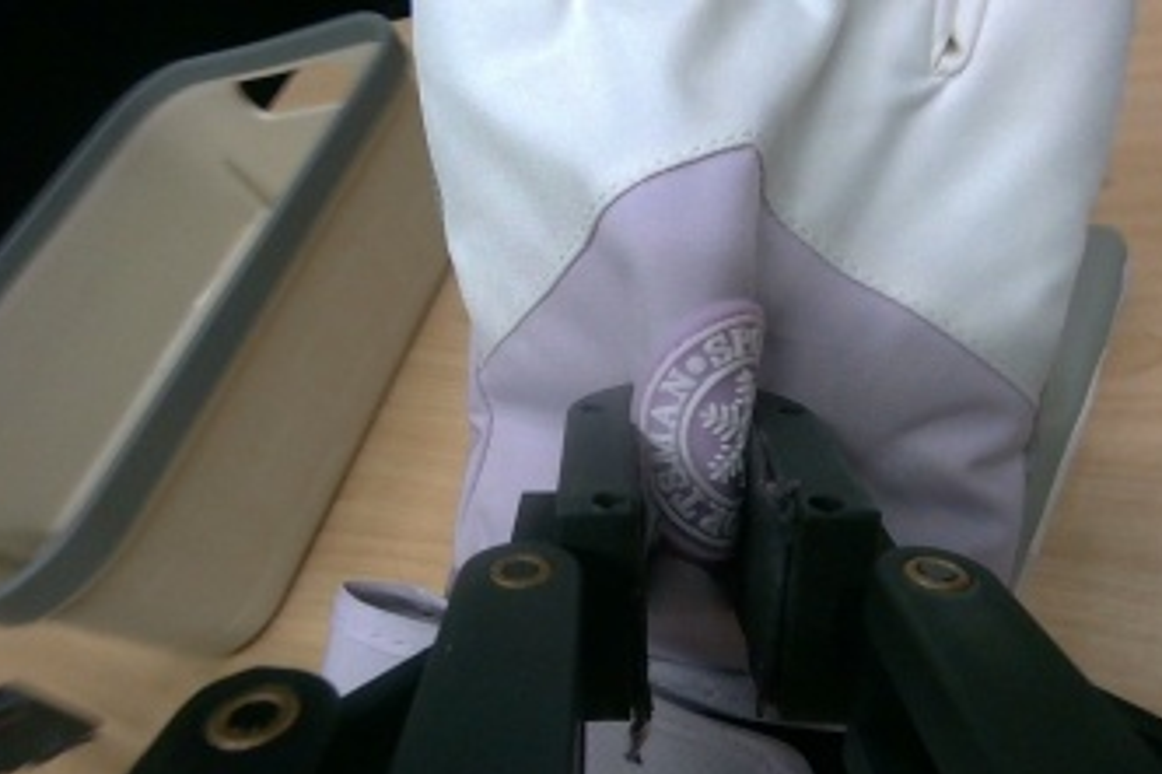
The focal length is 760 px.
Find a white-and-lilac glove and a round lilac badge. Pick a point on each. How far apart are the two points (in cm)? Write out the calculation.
White-and-lilac glove: at (778, 229), depth ≈ 9.4 cm
Round lilac badge: at (708, 436), depth ≈ 9.0 cm
Gap in the image plane ≈ 2.7 cm
Depth gap = 9.4 − 9.0 = 0.4 cm
Straight-line distance = √(gap in the image plane² + depth gap²) = √(2.7² + 0.4²) = 2.7 cm
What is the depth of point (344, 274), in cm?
29.5
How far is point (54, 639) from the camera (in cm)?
32.6
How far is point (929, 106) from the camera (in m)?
0.094
